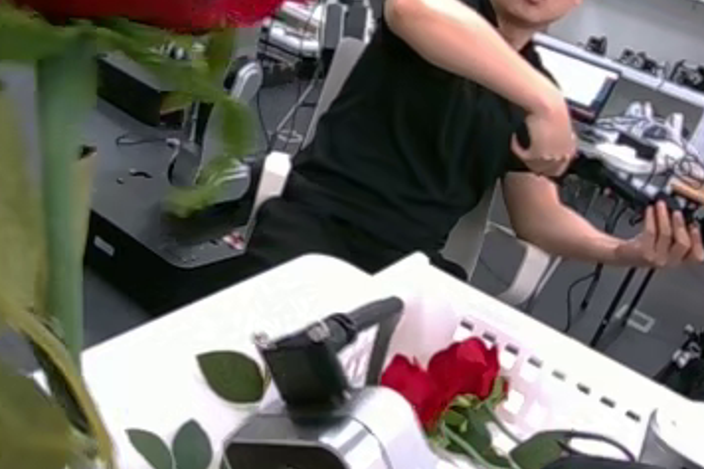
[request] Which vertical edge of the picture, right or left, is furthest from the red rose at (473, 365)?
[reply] left
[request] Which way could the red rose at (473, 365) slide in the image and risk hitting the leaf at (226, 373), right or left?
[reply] left
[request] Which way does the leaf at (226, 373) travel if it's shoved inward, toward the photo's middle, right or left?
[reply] right
